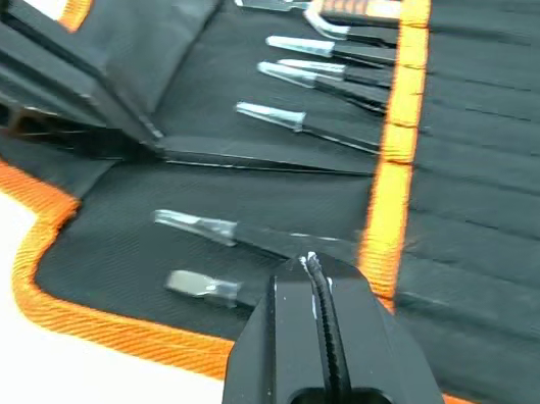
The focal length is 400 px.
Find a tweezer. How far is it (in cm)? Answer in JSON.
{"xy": [373, 99], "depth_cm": 13.9}
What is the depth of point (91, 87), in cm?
11.4
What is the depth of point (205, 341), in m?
0.101
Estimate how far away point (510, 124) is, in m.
0.129
